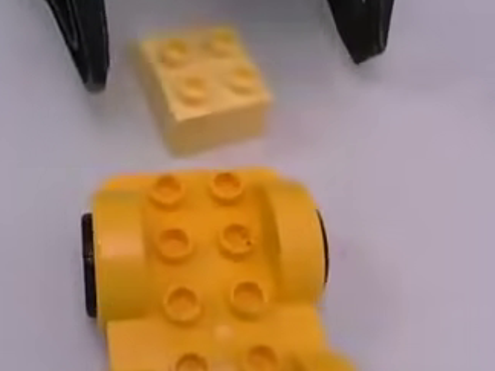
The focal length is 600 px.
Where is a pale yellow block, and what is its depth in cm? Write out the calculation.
Position in the image: (207, 92)
Edge pixels: (190, 29), (221, 144)
Apparent span = sqrt((221 - 190)^2 + (144 - 29)^2) = 119 px
Physical span ≈ 3.9 cm
Distance = focal length * physical span / apparent span = 600 * 3.9 / 119 = 19.7 cm
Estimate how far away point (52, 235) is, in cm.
17.2
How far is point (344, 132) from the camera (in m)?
0.208
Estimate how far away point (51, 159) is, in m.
0.186
